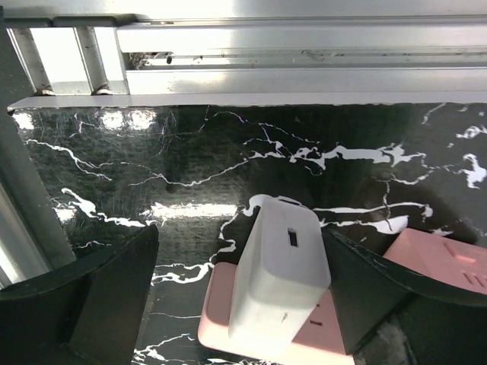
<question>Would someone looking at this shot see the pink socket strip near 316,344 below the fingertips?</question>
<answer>Yes.</answer>
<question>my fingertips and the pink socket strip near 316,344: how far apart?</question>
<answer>About 7.7 cm.</answer>
